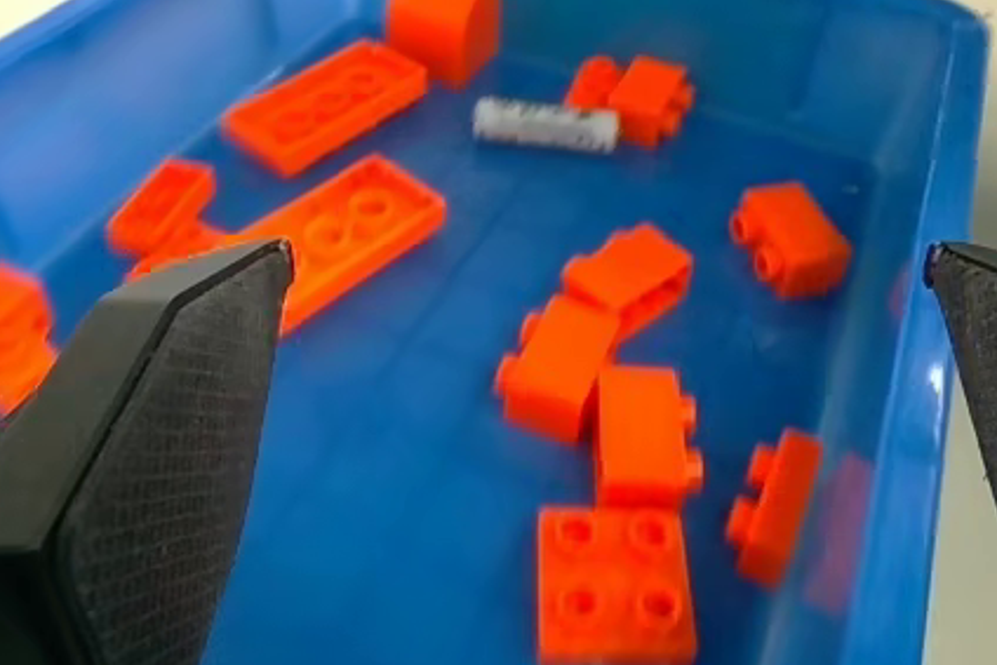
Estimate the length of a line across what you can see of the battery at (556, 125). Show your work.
True span ≈ 4.6 cm
Edges: (472, 117), (617, 132)
Apparent span = √((617 − 472)² + (132 − 117)²) = 146 px
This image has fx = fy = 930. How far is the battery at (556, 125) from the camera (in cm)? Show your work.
Depth = focal length × true span / apparent span = 930 × 4.6 / 146 = 29.3 cm
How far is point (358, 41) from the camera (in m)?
0.343
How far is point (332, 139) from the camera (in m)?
0.286
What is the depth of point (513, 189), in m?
0.286
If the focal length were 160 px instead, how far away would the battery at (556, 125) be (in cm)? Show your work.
Depth = focal length × true span / apparent span = 160 × 4.6 / 146 = 5.0 cm
